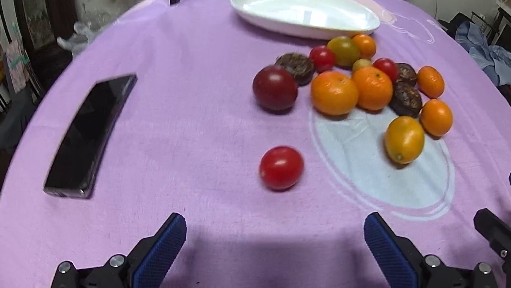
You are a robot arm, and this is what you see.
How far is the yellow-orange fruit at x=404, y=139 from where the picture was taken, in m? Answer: Looks like 0.146 m.
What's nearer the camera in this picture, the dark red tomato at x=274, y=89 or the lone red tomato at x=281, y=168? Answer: the lone red tomato
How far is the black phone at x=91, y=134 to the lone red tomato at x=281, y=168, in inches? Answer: Close to 7.4 in.
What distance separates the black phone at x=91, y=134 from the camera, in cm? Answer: Its depth is about 15.6 cm.
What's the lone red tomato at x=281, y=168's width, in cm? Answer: Close to 3.0 cm.
